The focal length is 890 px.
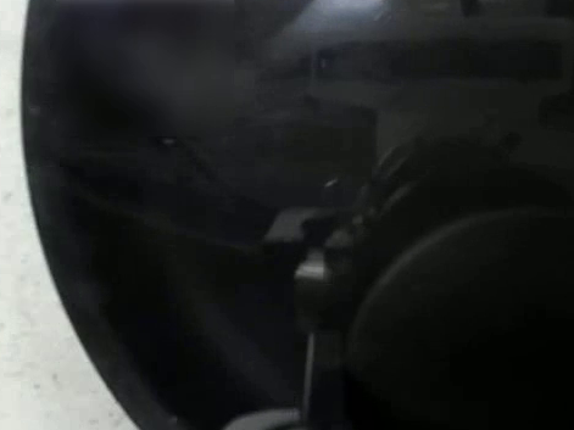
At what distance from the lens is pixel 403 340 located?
143 millimetres

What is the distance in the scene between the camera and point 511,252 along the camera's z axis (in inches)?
5.50

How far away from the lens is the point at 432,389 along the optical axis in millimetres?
142

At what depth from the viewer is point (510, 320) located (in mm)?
140

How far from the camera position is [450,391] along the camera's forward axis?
0.142 meters

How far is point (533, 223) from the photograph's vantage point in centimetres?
13.9

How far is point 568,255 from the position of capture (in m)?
0.139

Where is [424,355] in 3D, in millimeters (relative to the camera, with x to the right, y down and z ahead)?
(22, 23, 142)

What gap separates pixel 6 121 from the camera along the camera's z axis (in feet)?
0.965

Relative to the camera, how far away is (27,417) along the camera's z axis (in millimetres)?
327

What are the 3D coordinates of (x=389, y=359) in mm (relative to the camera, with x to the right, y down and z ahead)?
(17, 24, 143)

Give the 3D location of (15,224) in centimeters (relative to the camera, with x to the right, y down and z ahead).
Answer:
(-9.1, 0.4, 30.5)
